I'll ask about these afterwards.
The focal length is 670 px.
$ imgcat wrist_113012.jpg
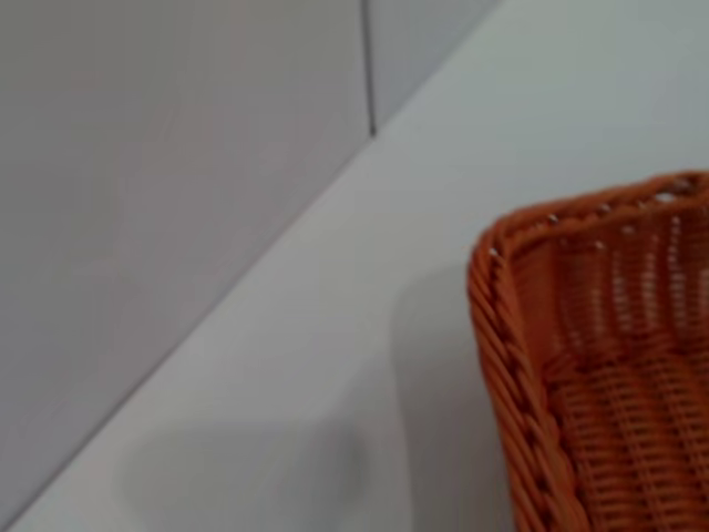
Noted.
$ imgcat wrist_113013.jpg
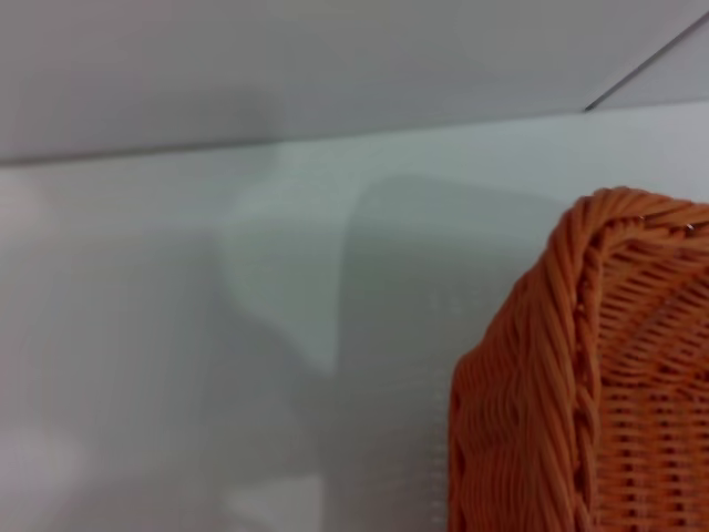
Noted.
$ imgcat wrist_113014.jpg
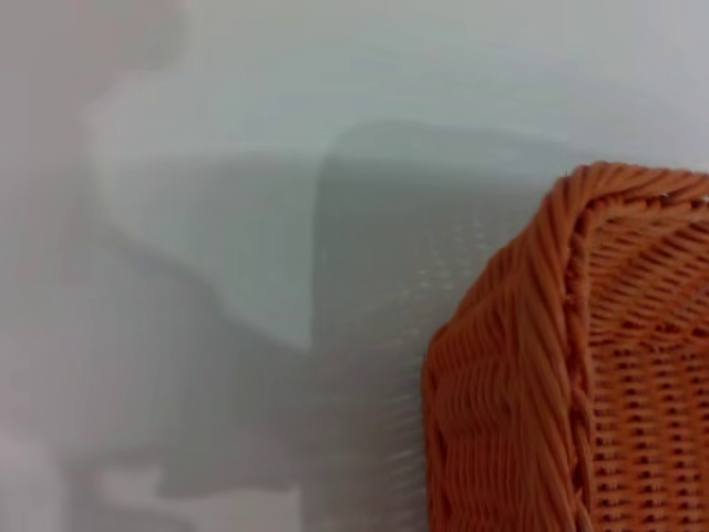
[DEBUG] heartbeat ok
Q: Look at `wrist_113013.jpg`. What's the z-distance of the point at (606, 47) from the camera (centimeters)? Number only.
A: 29.5
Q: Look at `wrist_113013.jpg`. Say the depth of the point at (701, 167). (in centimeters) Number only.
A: 38.1
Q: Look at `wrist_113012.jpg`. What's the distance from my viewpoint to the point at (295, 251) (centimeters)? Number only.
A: 38.4
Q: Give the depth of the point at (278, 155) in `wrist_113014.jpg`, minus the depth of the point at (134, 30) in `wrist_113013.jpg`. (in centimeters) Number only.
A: 4.2
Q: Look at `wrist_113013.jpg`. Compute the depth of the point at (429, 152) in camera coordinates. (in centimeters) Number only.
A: 34.1
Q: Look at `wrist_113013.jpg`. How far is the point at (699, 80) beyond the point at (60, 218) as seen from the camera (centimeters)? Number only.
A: 6.9
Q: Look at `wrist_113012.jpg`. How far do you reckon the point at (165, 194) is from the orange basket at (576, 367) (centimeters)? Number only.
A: 20.9
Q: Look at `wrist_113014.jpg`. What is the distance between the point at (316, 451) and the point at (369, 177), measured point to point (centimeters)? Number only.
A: 10.9
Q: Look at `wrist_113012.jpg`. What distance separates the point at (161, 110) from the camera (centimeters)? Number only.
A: 27.0
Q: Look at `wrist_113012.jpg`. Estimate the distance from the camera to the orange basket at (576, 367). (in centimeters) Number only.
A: 32.8
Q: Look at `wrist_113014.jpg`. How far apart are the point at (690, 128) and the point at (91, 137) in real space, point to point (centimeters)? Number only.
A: 29.7
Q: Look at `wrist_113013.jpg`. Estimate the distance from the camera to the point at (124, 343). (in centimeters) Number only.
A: 27.9
